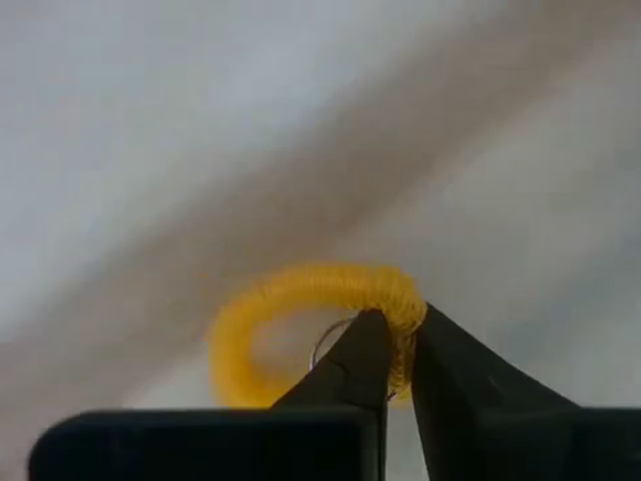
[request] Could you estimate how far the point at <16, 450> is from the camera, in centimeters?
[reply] 11.8 cm
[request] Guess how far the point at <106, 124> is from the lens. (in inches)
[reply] 4.2 in
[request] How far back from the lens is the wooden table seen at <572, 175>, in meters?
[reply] 0.108 m
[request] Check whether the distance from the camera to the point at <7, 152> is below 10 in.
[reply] yes
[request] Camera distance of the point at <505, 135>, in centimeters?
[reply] 10.7 cm
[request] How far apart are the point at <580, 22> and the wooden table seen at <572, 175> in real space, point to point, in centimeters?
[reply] 3.8 cm
